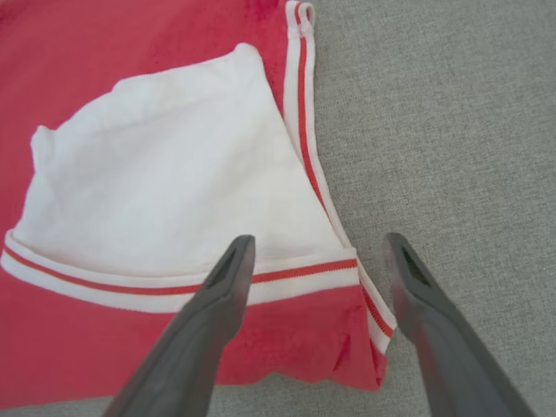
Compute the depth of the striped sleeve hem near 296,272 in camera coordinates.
About 13.2 cm
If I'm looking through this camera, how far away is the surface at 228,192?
About 15.5 cm
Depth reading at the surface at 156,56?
About 17.9 cm
